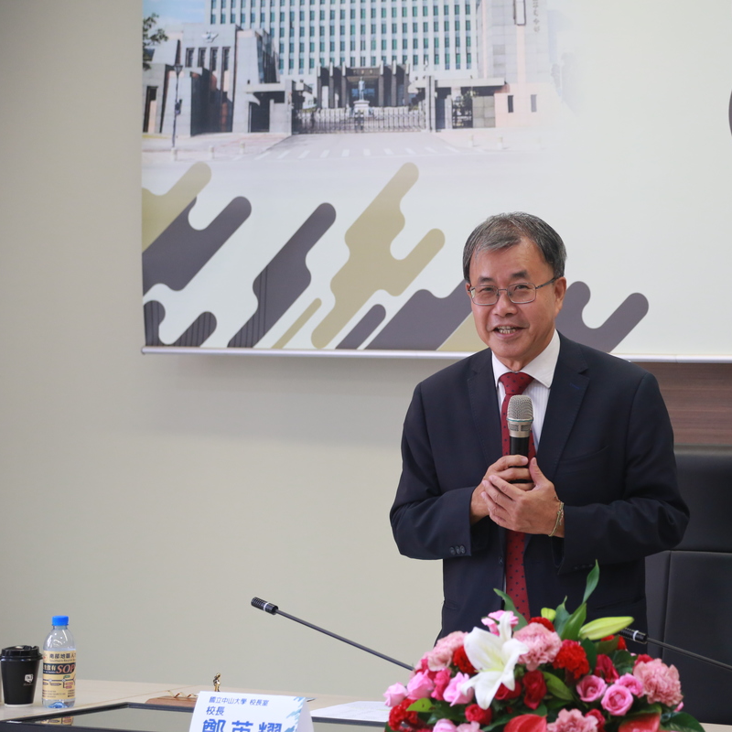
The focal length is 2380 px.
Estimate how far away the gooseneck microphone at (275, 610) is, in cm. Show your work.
Edge pixels: (251, 600), (413, 667)
Physical size across the line of sight ≈ 32.6 cm
Size in the image = √((413 - 251)² + (667 - 600)²) = 175 px
Depth = focal length · physical size / size in the image = 2380 · 32.6 / 175 = 443.4 cm
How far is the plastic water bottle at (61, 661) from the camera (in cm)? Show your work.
Edge pixels: (58, 615), (58, 708)
Physical size across the line of sight ≈ 18.6 cm
Size in the image = 708 - 615 = 93 px
Depth = focal length · physical size / size in the image = 2380 · 18.6 / 93 = 476.0 cm
